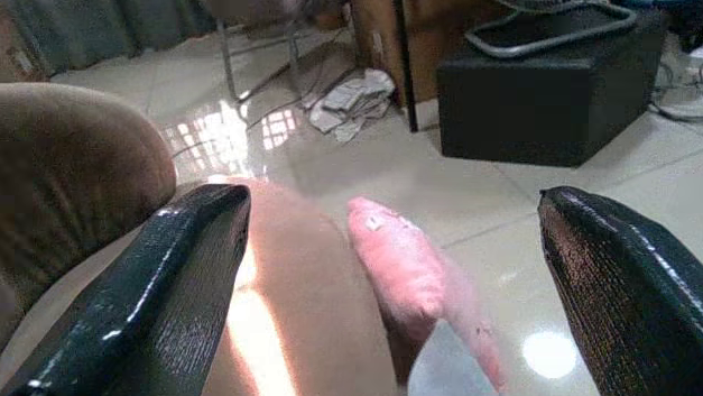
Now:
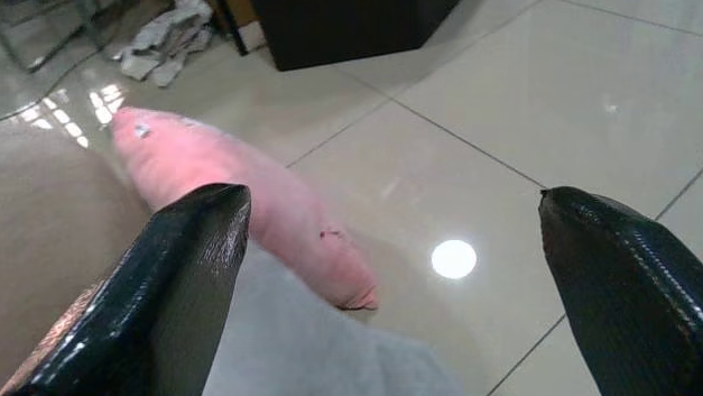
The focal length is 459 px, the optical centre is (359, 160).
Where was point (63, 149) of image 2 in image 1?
[323, 225]
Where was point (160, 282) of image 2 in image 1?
on the gripper
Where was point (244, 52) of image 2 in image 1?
[415, 129]
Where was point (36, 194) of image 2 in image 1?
[316, 262]
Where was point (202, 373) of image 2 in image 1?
on the gripper
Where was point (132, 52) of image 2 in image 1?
[322, 106]
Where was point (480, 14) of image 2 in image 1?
[644, 146]
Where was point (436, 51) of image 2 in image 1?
[594, 174]
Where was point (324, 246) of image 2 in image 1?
[479, 341]
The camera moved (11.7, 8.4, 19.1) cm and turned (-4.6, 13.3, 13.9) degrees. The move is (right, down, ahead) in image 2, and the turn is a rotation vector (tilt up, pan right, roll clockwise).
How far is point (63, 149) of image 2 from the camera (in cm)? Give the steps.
In image 1: (323, 225)
Lens distortion: small
Corrected for the turn = (323, 225) rotated by (4.6, -13.3, -13.9) degrees = (227, 210)
Parallax in x = 227 - 63 = 164 px
Pixels from centre = 227 - 359 = -132 px
Depth = (focal length · move right - pixels from centre · move ahead) / parallax = (459 · 11.7 - (-132) · 19.1) / 164 = (5370.3 - (-2521.2)) / 164 = 7891.5 / 164 = 48.1 cm
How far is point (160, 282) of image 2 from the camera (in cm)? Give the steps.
In image 1: it moves with the camera, so can't triangulate
Depth ≈ 6.4 cm
